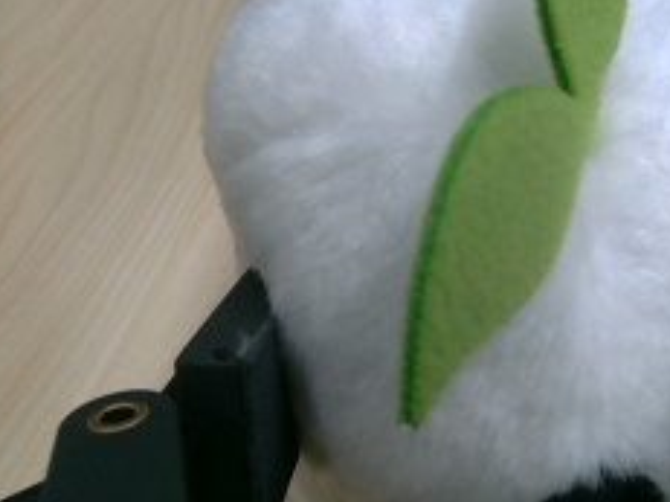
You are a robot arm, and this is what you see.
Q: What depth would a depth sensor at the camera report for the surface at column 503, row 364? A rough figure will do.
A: 7cm.
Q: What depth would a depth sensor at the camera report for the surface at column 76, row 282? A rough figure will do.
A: 31cm.
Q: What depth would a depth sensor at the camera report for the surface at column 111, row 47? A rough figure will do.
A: 41cm.
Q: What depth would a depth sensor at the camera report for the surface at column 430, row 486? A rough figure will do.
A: 7cm.
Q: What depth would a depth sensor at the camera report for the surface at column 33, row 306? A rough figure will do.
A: 30cm.
